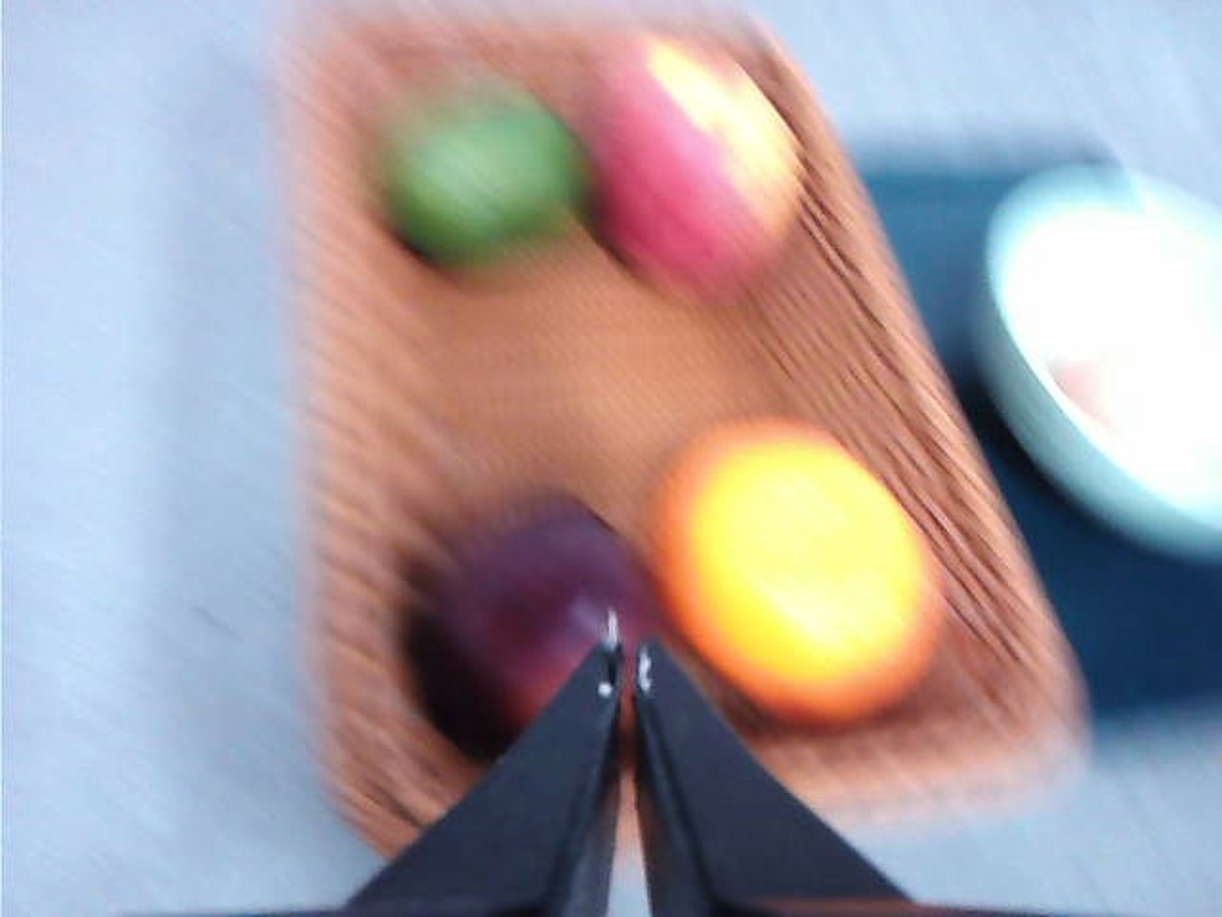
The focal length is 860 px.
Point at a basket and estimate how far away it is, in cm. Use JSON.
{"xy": [468, 396], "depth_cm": 31.5}
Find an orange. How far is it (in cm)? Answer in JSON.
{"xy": [795, 572], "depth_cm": 23.6}
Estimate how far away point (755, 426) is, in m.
0.33
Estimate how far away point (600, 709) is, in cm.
10.2
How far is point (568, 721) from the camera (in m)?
0.10
